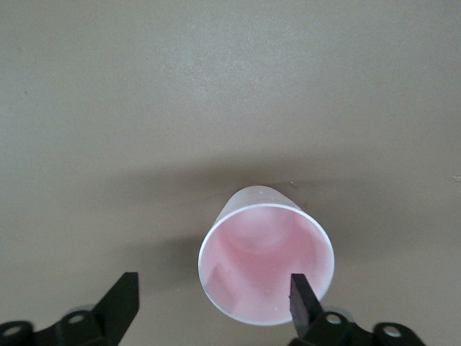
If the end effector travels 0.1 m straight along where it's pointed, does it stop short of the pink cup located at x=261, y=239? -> no
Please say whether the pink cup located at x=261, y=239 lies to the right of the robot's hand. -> yes
